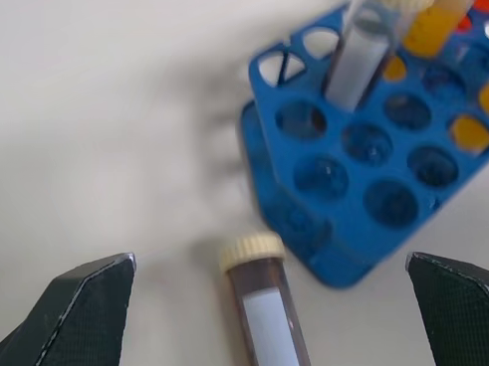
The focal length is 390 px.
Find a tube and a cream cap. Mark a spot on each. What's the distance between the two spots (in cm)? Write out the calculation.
Tube: pixel (251, 263), depth ≈ 18.1 cm
Cream cap: pixel (262, 245), depth ≈ 18.3 cm
Gap in the image plane ≈ 1.0 cm
Depth gap = 18.3 − 18.1 = 0.2 cm
Total distance = √(gap in the image plane² + depth gap²) = √(1.0² + 0.2²) = 1.0 cm
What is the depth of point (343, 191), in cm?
18.3
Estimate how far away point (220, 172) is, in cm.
22.2
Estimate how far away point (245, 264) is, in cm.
18.1
